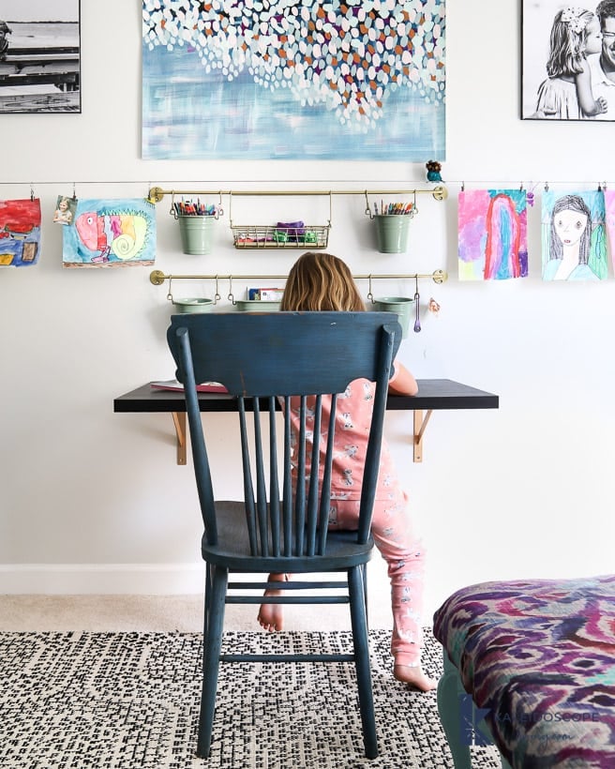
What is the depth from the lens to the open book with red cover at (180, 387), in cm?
223.8
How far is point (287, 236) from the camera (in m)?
2.488
